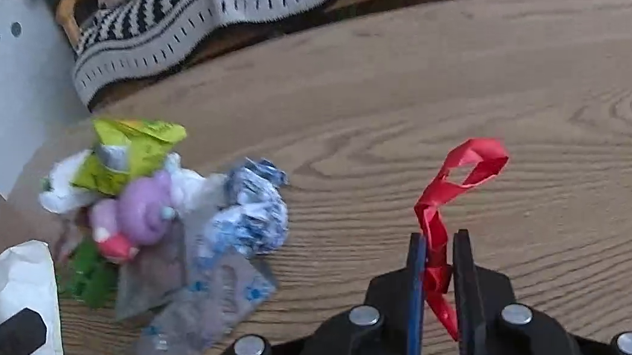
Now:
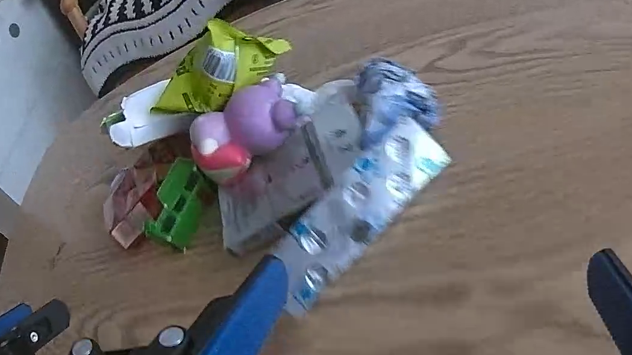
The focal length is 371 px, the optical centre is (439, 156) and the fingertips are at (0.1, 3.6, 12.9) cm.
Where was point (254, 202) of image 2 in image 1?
[141, 285]
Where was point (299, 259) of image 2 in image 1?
[150, 353]
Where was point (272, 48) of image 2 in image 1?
[165, 138]
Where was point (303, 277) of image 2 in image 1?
out of view
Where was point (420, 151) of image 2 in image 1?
[246, 282]
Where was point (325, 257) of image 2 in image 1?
out of view
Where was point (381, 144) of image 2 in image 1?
[210, 269]
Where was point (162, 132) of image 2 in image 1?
[83, 202]
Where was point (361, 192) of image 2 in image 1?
[195, 309]
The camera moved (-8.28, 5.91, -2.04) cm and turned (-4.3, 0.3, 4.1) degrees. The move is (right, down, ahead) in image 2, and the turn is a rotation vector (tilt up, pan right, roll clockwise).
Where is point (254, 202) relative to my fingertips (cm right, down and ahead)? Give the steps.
Same point in image 1: (141, 285)
Lens distortion: too large to triangulate
Depth ≈ 19.7 cm
Right of the camera ≈ -10.9 cm
Down from the camera ≈ 2.7 cm
From the fingertips = (right, down, depth) - fingertips = (-10.9, 2.7, 19.7) - (0.1, 3.6, 12.9) = (-11.0, -0.9, 6.8) cm
Is that point where the fingertips would close? no
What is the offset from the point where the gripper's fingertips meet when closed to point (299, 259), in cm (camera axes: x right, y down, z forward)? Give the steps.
Same point in image 1: (150, 353)
Lens distortion: too large to triangulate
Depth ≈ 16.0 cm
Right of the camera ≈ -6.6 cm
Down from the camera ≈ 4.8 cm
From the fingertips = (right, down, depth) - fingertips = (-6.6, 4.8, 16.0) - (0.1, 3.6, 12.9) = (-6.7, 1.2, 3.1) cm
Is that point where the fingertips would close? no
